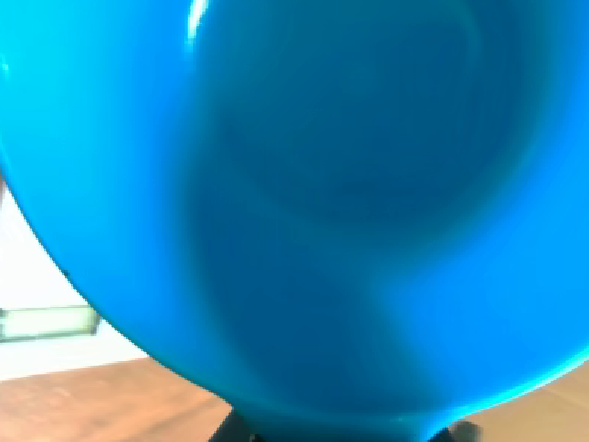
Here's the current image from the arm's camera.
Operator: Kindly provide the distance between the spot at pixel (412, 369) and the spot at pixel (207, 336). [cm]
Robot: 3.3 cm
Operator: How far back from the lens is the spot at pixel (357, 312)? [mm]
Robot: 89 mm
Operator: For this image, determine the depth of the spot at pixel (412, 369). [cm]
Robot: 7.6 cm
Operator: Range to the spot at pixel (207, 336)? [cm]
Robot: 7.9 cm
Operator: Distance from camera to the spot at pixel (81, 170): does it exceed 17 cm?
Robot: no
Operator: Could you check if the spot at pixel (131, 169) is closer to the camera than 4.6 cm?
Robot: no
